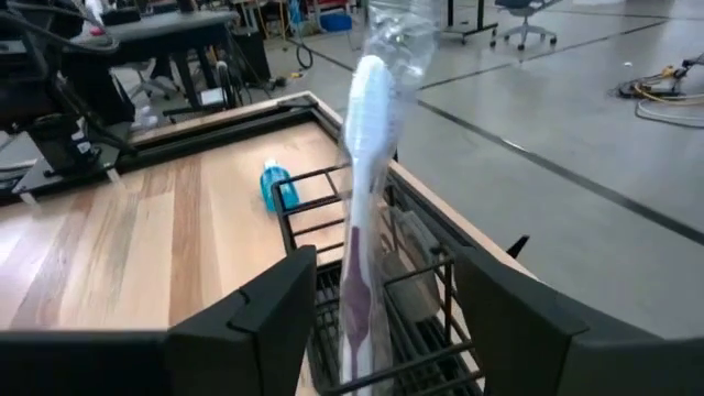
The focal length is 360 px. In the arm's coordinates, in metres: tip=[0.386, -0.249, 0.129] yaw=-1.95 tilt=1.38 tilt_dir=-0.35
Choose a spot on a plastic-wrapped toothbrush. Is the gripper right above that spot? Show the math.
Plastic-wrapped toothbrush: pixel (363, 198)
Where the gripper would land: (397, 369)
Gap right in the picture ≈ -0.006 m
Gap up in the picture ≈ 0.017 m
Picture right, in the arm's axes = (cos(yaw), sin(yaw)) = (cos(-1.95), sin(-1.95)) = (-0.370, -0.929)
Picture up, in the arm's axes = (-sin(yaw), cos(yaw)) = (0.929, -0.370)
Move = gap right × picture right + gap up × picture up = -0.006 × (-0.370, -0.929) + 0.017 × (0.929, -0.370) = (0.018, -0.001) m
Goal = tip + move = (0.386, -0.249) + (0.018, -0.001) = (0.404, -0.250) m
Length of the move = √(0.018² + (-0.001)²) = 0.018 m
Lined up (within 0.02 m)? 0.018 < 0.02, so yes
